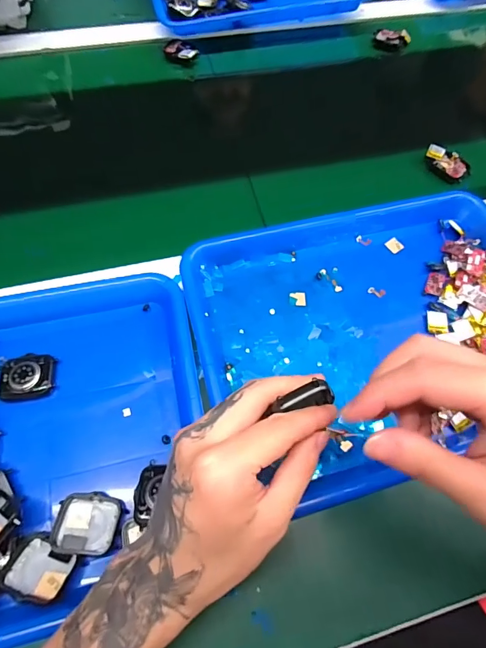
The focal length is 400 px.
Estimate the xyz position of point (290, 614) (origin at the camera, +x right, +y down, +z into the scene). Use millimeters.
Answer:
(34, 203, 291)

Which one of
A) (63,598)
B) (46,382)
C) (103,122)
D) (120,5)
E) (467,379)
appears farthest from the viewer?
(103,122)

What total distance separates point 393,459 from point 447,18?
795 millimetres

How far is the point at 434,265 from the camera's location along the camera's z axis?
399 mm

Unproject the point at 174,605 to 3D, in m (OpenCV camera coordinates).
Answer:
(-0.034, 0.139, 0.208)

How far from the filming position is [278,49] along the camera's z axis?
60.4 cm

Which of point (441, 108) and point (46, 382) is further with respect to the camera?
point (441, 108)

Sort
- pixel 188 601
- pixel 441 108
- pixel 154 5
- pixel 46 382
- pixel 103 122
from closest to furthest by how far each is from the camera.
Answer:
pixel 188 601 < pixel 46 382 < pixel 154 5 < pixel 103 122 < pixel 441 108

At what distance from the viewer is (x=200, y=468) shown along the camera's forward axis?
0.195 m

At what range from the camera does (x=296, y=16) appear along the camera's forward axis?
0.585m

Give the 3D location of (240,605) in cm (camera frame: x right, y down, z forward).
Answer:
(-0.1, 19.7, 29.2)

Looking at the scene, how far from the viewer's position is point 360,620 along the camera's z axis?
0.942 feet

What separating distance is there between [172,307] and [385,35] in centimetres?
55.0

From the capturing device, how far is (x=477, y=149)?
124.4 centimetres

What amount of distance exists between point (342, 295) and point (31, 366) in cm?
28.5

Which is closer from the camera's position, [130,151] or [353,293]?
[353,293]

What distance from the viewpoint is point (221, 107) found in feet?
3.333

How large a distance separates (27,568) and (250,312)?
252mm

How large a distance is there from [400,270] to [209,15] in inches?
18.54

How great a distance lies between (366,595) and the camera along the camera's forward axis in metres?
0.298

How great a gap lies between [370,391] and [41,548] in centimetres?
26.1

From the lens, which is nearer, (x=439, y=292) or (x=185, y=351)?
(x=185, y=351)

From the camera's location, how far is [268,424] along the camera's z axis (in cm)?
21.3
